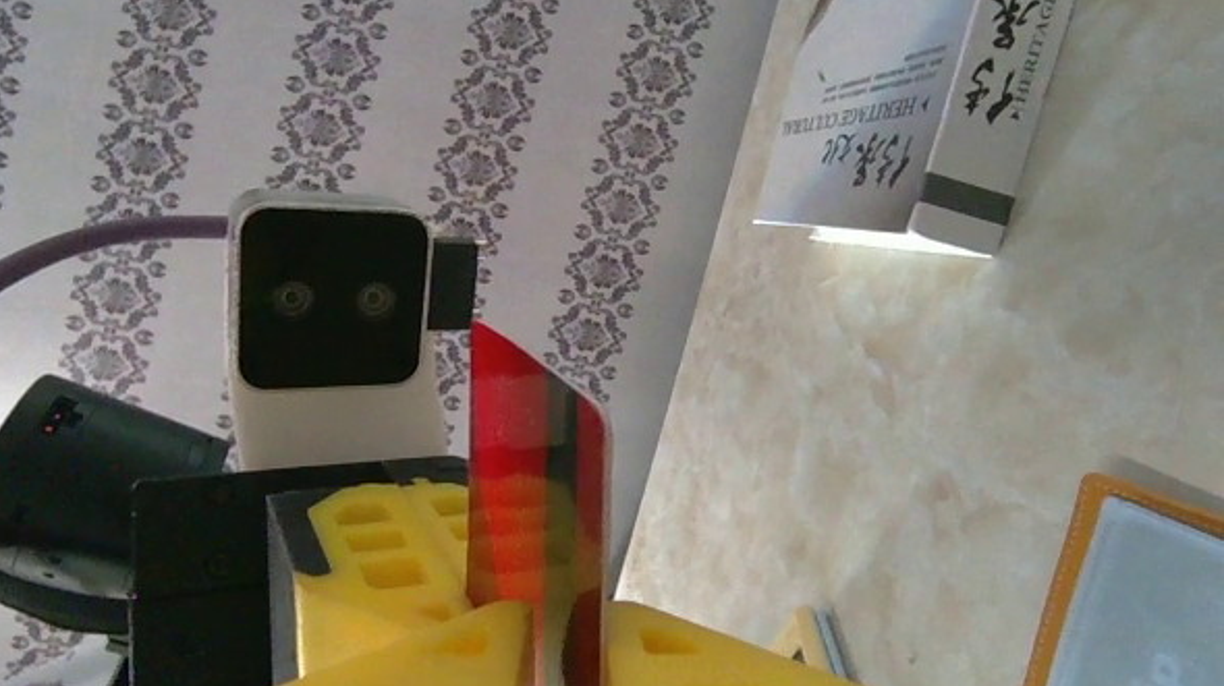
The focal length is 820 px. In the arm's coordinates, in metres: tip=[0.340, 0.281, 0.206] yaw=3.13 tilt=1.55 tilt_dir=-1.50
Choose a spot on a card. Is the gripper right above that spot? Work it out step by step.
Card: at (542, 492)
Going straight down, the gripper lands: right of the picture
Error right in the picture ≈ 0.019 m, after correcting for the viewing angle (in raw pixels, the point is left of the landing spot)
Error up in the picture ≈ 0.001 m
Picture right, in the arm's axes = (cos(yaw), sin(yaw)) = (cos(3.13), sin(3.13)) = (-1.000, 0.012)
Picture up, in the arm's axes = (-sin(yaw), cos(yaw)) = (-0.012, -1.000)
Move = error right · picture right + error up · picture up = 0.019 · (-1.000, 0.012) + 0.001 · (-0.012, -1.000) = (-0.019, -0.001) m
Goal = tip + move = (0.340, 0.281) + (-0.019, -0.001) = (0.321, 0.280) m
Length of the move = √((-0.019)² + (-0.001)²) = 0.019 m
Lined up (within 0.02 m)? 0.019 < 0.02, so yes
